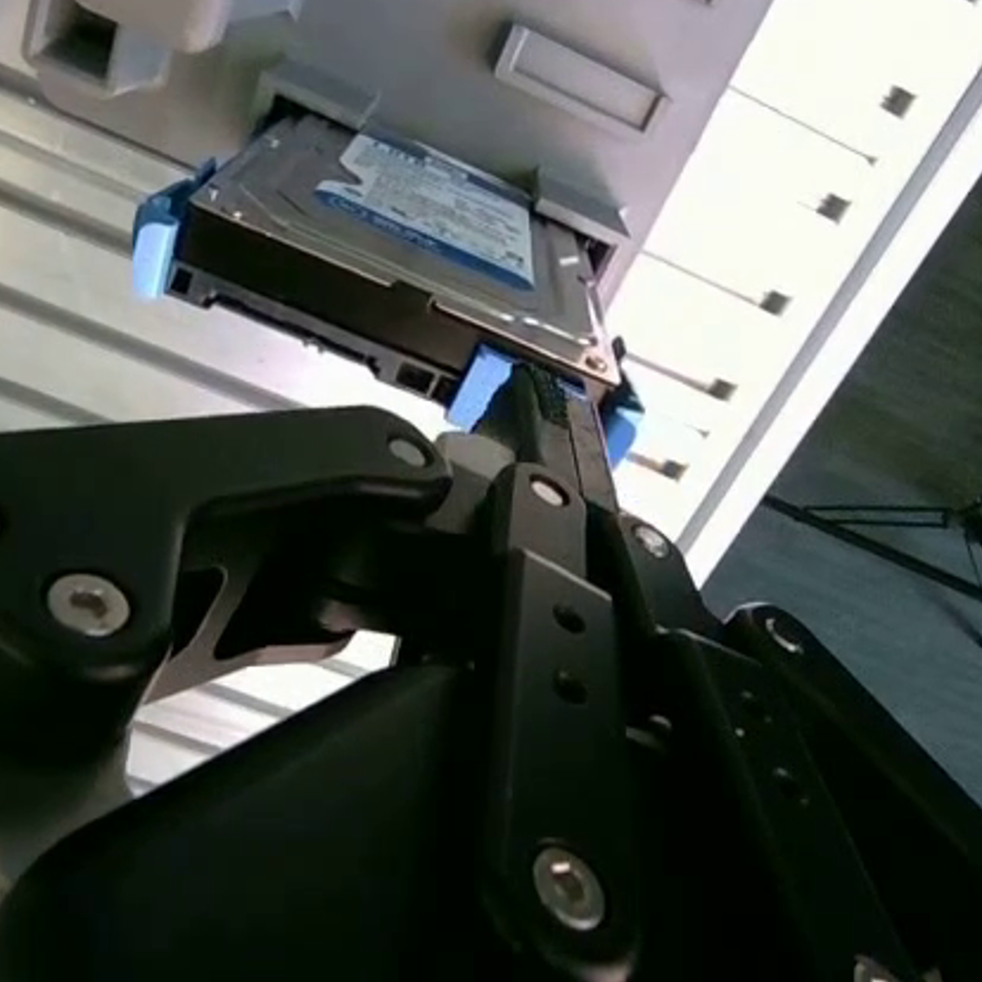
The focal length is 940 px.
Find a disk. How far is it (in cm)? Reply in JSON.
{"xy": [406, 221], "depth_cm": 23.5}
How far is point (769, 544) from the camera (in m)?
1.367
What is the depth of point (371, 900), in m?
0.064
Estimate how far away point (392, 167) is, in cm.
27.5
